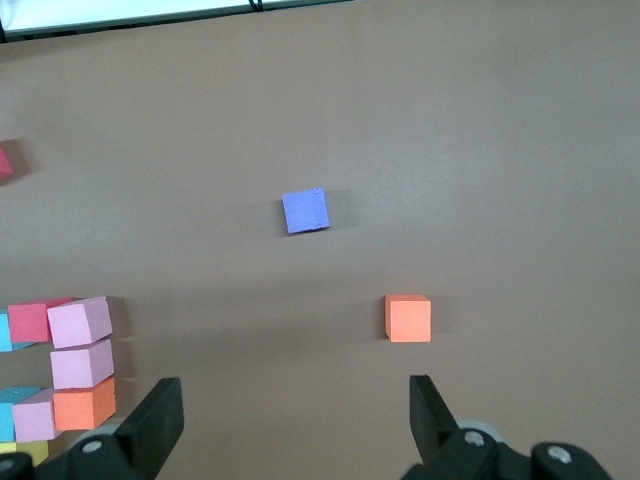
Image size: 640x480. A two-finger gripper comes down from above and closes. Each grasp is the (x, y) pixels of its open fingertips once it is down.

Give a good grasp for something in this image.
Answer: [[281, 216], [333, 207]]

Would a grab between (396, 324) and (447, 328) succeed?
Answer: No

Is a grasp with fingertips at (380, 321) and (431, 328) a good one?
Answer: Yes

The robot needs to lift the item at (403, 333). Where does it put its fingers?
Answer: [[380, 315], [432, 316]]

